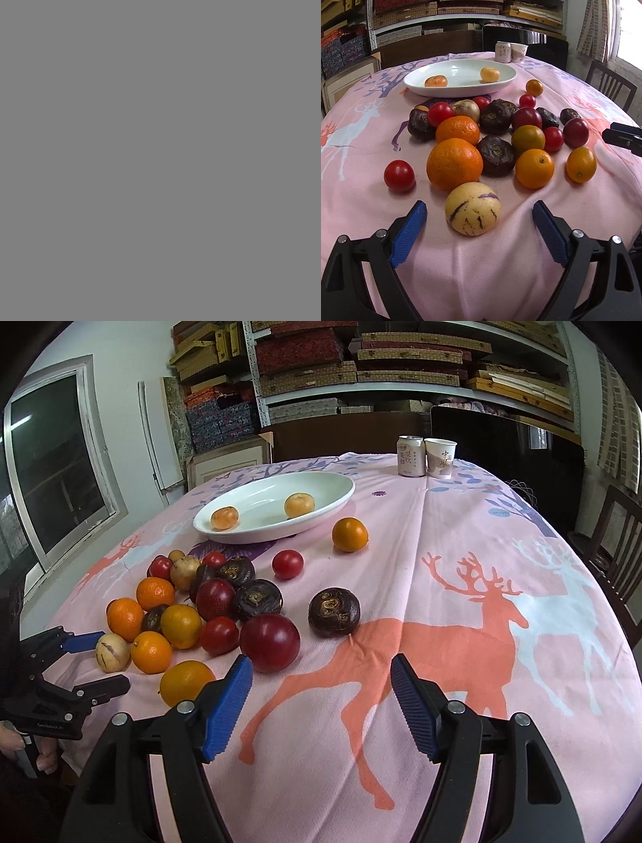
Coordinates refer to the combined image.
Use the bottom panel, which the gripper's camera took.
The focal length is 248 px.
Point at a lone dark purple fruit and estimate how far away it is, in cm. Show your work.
Pixel: (334, 611)
Edge pixels: (308, 615), (360, 609)
Size in the image = sqrt((360 - 308)^2 + (615 - 609)^2) = 52 px
Actual size ≈ 3.8 cm
Depth = focal length * actual size / size in the image = 248 * 3.8 / 52 = 18.1 cm
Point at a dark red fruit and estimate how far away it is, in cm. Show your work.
Pixel: (269, 636)
Edge pixels: (253, 617), (287, 667)
Size in the image = sqrt((287 - 253)^2 + (667 - 617)^2) = 60 px
Actual size ≈ 3.9 cm
Depth = focal length * actual size / size in the image = 248 * 3.9 / 60 = 16.1 cm
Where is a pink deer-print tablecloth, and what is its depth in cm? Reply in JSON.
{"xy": [461, 582], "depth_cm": 20.2}
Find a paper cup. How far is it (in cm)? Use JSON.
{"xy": [440, 457], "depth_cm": 41.3}
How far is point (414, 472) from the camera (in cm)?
46.1
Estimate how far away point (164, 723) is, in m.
0.060
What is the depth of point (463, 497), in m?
0.340
